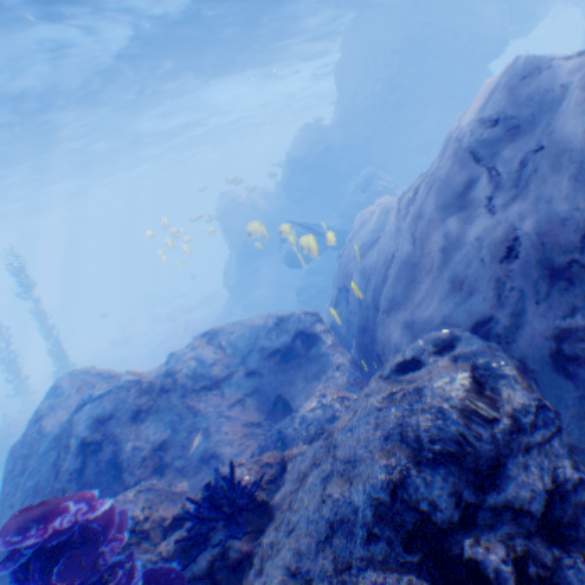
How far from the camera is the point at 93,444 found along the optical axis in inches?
283

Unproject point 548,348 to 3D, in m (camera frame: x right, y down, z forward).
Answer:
(2.02, 0.43, 4.08)

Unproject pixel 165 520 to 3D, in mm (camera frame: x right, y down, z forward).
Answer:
(-999, 1833, 4939)

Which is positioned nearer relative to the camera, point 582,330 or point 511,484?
point 511,484

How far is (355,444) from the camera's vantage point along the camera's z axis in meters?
3.37

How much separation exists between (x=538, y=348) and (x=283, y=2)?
21.1m

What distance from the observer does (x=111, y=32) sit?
1865 cm

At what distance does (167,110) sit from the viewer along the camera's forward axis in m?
32.7

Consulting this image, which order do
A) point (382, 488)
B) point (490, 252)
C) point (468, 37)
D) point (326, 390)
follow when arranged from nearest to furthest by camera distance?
point (382, 488) → point (490, 252) → point (326, 390) → point (468, 37)

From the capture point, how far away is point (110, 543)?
4.46m

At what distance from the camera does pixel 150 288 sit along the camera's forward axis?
83.0 m

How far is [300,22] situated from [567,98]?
22910 mm

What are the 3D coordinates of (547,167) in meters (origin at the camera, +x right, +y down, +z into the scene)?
(2.27, -1.11, 4.42)

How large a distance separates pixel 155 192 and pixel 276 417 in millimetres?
76863

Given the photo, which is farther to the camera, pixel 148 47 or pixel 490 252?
pixel 148 47

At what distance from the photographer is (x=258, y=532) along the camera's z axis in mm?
3963

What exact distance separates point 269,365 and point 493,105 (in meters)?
4.75

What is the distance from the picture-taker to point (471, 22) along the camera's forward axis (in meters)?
26.1

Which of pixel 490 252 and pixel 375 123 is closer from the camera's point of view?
pixel 490 252

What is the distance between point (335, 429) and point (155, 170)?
56.9 meters

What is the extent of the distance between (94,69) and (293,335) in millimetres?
18323

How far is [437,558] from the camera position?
2.69 m

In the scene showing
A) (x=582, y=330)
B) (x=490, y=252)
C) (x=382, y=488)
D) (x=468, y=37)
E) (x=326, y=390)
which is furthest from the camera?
(x=468, y=37)
